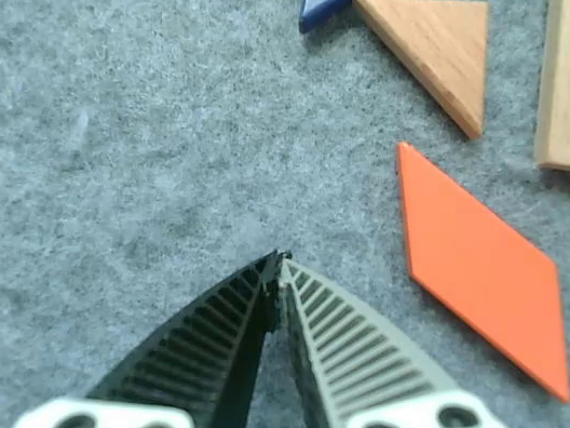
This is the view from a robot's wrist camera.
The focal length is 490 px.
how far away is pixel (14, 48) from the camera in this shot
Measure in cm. 14.0 centimeters
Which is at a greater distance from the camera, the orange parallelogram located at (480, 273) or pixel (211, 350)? the orange parallelogram located at (480, 273)
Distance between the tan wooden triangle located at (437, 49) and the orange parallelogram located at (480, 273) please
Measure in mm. 57 millimeters
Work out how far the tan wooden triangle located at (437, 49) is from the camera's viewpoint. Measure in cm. 12.1 centimeters
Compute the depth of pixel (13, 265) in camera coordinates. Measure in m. 0.138 meters
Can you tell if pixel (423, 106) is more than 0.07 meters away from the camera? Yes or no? yes
